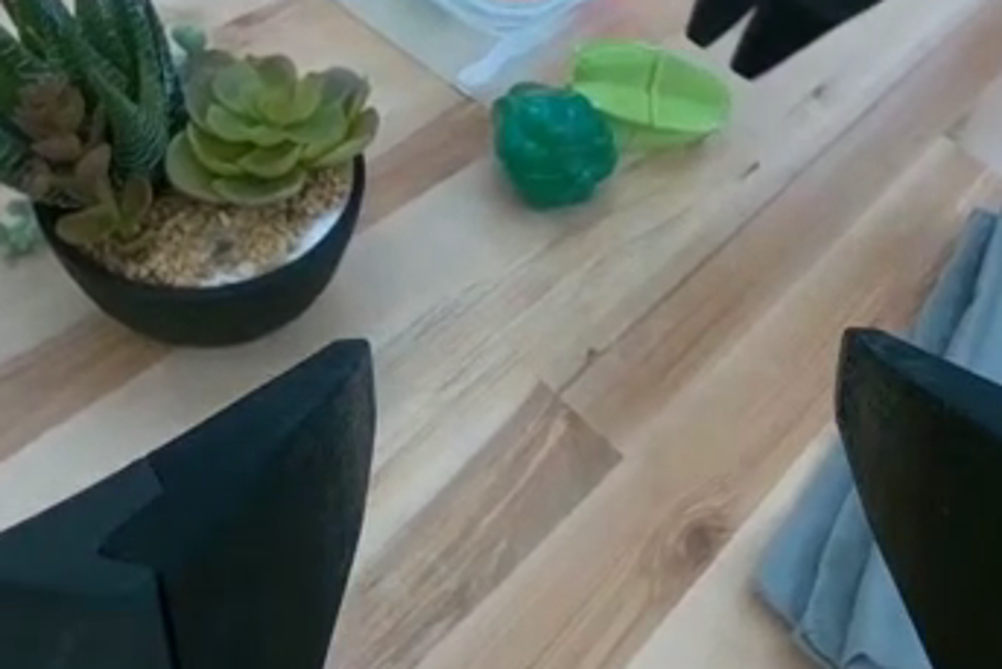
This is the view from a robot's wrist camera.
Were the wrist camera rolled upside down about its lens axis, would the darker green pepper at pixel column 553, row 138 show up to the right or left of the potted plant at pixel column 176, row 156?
left
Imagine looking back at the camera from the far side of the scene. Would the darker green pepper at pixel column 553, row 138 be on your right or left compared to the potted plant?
left
